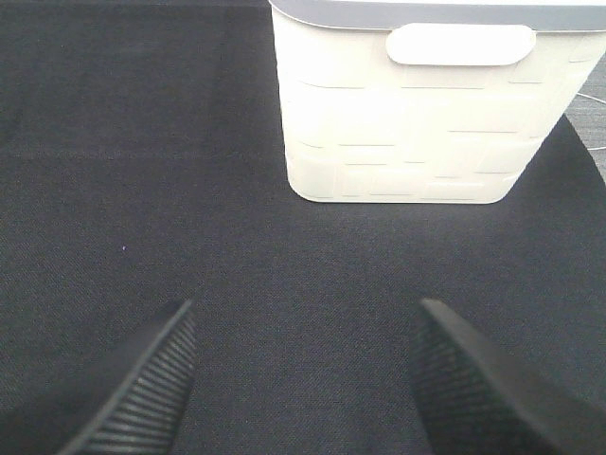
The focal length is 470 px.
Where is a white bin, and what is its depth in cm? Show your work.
Pixel: (425, 104)
Endpoints: (280, 101), (570, 101)
Size in the image = 570 - 280 = 290 px
Physical size ≈ 21.3 cm
Depth = focal length * physical size / size in the image = 470 * 21.3 / 290 = 34.5 cm
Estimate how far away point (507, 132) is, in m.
0.372
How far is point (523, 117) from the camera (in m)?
0.358
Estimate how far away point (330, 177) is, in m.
0.419
